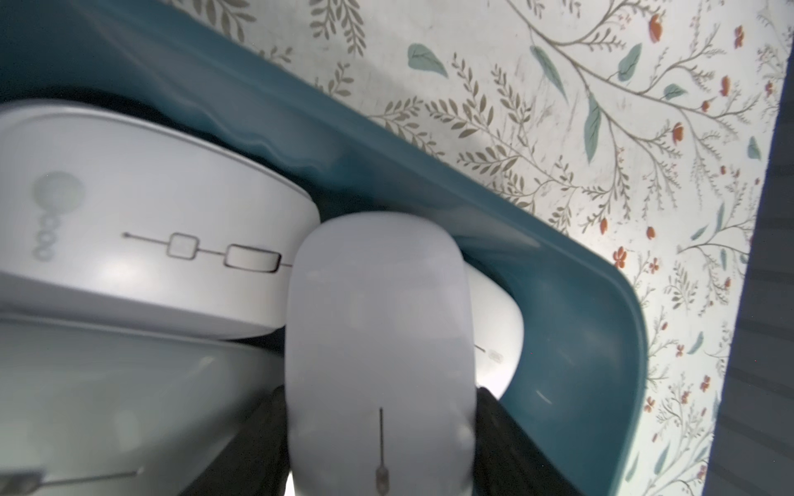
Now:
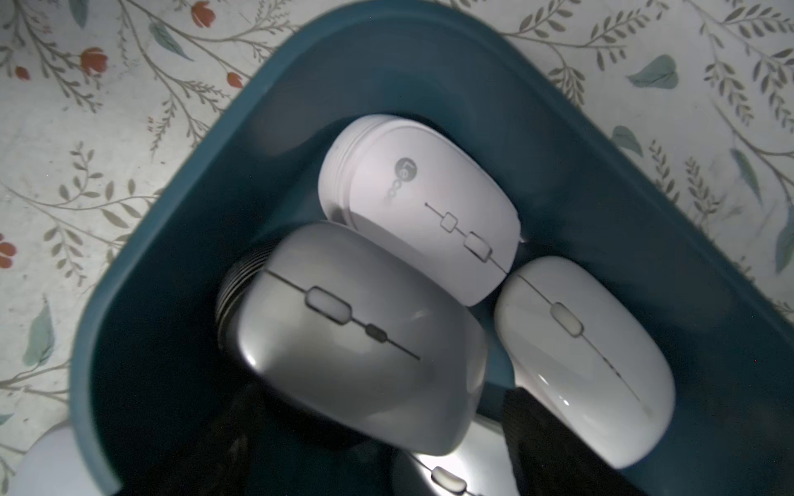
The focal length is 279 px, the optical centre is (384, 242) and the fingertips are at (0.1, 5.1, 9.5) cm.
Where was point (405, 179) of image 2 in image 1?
[63, 209]
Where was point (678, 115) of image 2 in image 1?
[473, 19]
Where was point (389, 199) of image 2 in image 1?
[45, 249]
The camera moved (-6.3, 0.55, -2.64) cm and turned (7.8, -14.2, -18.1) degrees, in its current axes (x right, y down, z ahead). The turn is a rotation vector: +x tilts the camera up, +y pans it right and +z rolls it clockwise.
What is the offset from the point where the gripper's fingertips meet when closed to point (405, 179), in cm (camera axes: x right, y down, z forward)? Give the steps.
Match in image 1: (63, 209)
Lens distortion: small
Corrected for the turn = (63, 209) rotated by (-7.8, 14.2, 18.1) degrees = (208, 182)
Disparity in x = 208 − 405 = -197 px
Pixels from centre = 208 − 384 = -176 px
Depth = (focal length × move right − pixels from centre × move ahead) / disparity = (279 × (-6.3) − (-176) × (-2.64)) / (-197) = (-1757.7 − 464.64) / (-197) = -2222.34 / (-197) = 11.3 cm
Right of the camera ≈ 0.8 cm
Down from the camera ≈ -2.4 cm
From the fingertips = (right, down, depth) − fingertips = (0.8, -2.4, 11.3) − (0.1, 5.1, 9.5) = (0.7, -7.5, 1.8) cm
Would the fingertips close on that exact spot? no
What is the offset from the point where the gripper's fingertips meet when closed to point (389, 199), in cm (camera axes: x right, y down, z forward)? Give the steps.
Match in image 1: (45, 249)
Lens distortion: small
Corrected for the turn = (45, 249) rotated by (-7.8, 14.2, 18.1) degrees = (186, 207)
Disparity in x = 186 − 389 = -203 px
Pixels from centre = 186 − 384 = -198 px
Depth = (focal length × move right − pixels from centre × move ahead) / disparity = (279 × (-6.3) − (-198) × (-2.64)) / (-203) = (-1757.7 − 522.72) / (-203) = -2280.42 / (-203) = 11.2 cm
Right of the camera = (x − centre x) × depth / focal length = (389 − 384) × 11.2 / 279 = 0.2 cm
Down from the camera = (y − centre y) × depth / focal length = (199 − 242) × 11.2 / 279 = -1.7 cm
From the fingertips = (right, down, depth) − fingertips = (0.2, -1.7, 11.2) − (0.1, 5.1, 9.5) = (0.1, -6.8, 1.7) cm
Would the fingertips close on that exact spot? no
